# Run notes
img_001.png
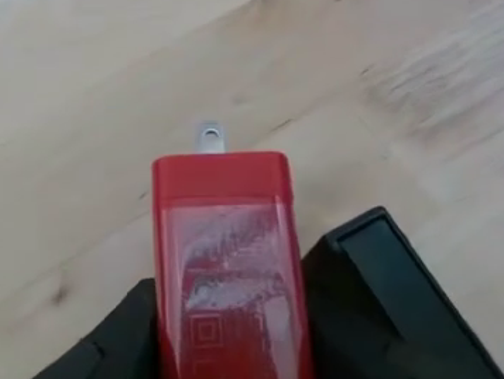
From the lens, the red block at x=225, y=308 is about 3.1 inches away.
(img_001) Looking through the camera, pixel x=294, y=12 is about 6.5 inches away.
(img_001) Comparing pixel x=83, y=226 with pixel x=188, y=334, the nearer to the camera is pixel x=188, y=334.
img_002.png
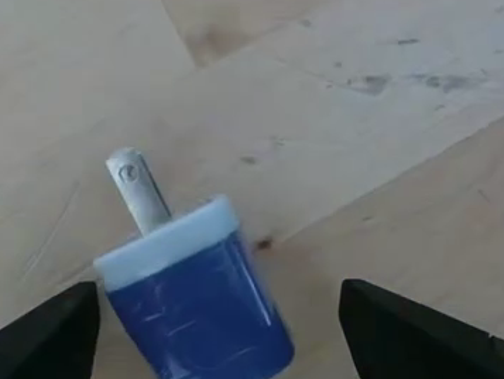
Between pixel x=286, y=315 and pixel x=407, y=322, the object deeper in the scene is pixel x=286, y=315.
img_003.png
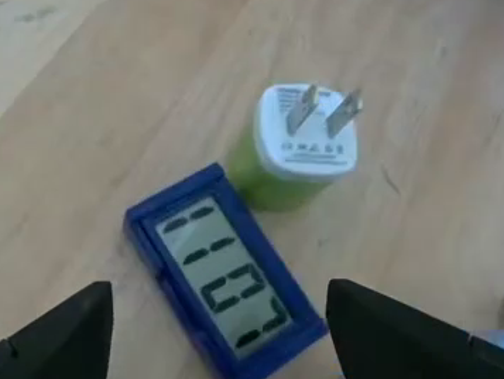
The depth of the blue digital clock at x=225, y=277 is 5.3 inches.
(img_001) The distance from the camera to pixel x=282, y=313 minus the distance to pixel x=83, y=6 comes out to -2.9 inches.
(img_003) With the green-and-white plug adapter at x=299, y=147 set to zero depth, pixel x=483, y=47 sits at 3.8 inches.
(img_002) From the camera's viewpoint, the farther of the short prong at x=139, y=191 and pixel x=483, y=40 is pixel x=483, y=40.
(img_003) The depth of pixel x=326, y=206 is 6.8 inches.
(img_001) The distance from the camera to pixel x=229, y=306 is 3.1 inches.
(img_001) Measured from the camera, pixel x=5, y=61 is 5.6 inches away.
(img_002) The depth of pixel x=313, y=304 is 4.4 inches.
